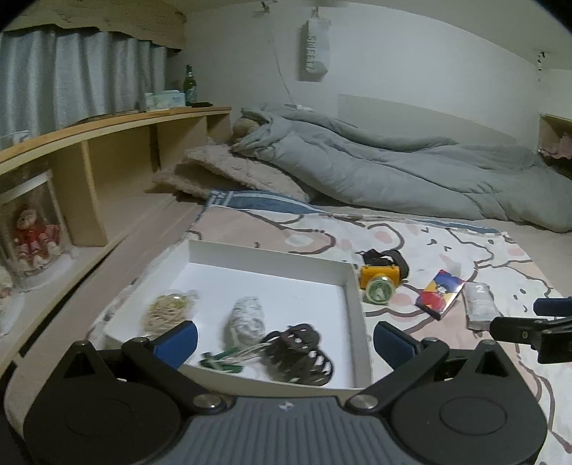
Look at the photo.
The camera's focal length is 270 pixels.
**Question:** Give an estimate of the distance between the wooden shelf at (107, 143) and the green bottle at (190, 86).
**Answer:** ~0.600 m.

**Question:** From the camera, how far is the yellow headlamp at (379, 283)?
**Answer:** ~0.458 m.

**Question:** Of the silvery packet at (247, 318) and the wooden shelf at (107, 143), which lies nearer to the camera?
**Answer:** The silvery packet.

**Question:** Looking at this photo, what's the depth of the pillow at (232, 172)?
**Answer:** ~0.754 m.

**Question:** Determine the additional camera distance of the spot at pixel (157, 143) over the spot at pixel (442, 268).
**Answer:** ~0.415 m.

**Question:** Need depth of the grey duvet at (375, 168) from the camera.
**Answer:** ~0.904 m.

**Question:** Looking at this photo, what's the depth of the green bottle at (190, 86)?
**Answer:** ~1.042 m.

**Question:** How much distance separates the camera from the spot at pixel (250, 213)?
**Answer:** ~0.722 m.

